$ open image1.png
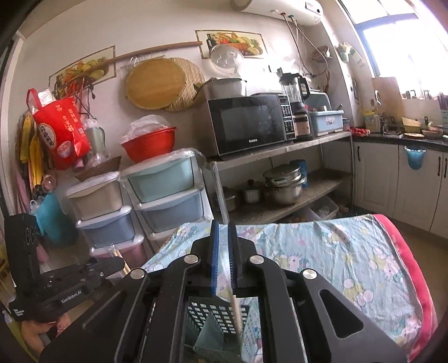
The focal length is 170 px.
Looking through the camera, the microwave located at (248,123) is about 76 cm away.
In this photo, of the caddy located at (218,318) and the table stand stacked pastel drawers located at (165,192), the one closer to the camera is the caddy.
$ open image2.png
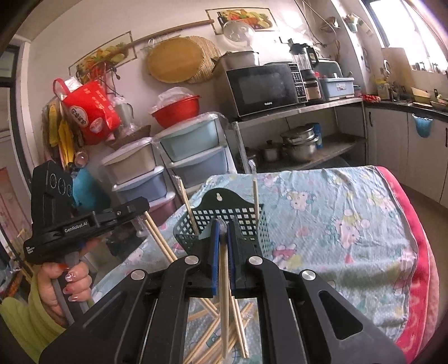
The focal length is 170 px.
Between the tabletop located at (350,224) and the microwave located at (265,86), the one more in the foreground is the tabletop.
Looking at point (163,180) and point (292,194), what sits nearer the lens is point (292,194).
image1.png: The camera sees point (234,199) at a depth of 103 cm.
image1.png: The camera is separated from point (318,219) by 96 cm.
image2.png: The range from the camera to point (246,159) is 86 cm.
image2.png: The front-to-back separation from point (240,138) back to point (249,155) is 32 cm.
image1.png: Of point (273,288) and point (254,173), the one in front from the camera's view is point (273,288).
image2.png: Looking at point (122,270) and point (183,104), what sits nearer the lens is point (122,270).
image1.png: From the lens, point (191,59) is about 92 cm away.
